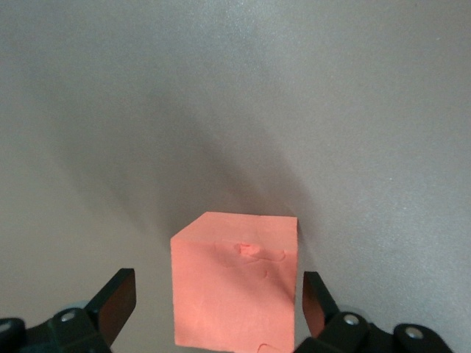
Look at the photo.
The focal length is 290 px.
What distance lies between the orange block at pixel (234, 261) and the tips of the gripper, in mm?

42 mm.

